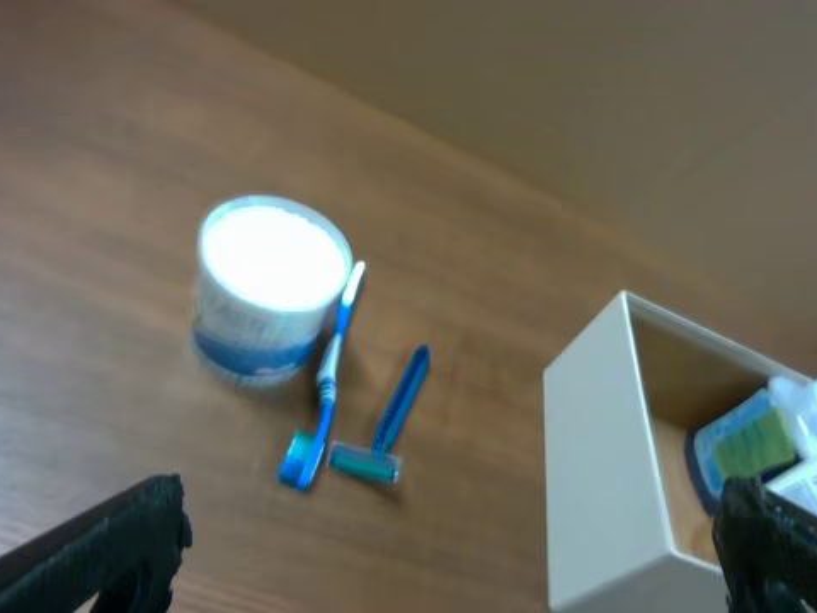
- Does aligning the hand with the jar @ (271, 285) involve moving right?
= no
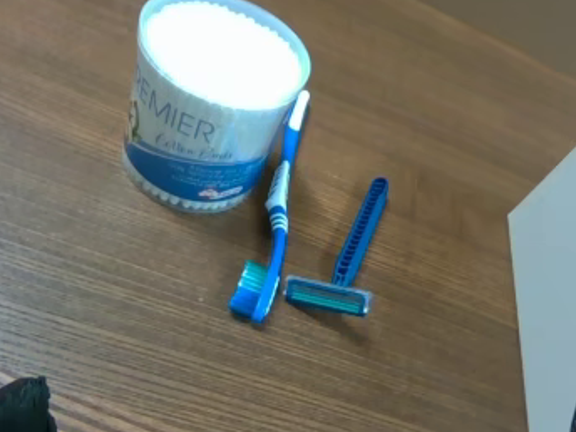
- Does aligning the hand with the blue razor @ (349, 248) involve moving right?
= yes
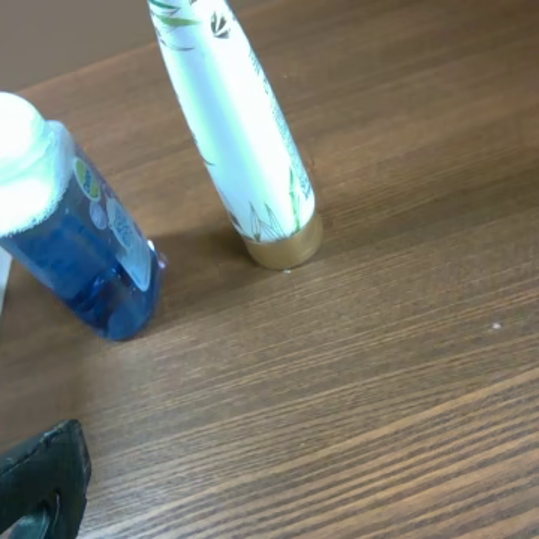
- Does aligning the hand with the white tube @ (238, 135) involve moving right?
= no
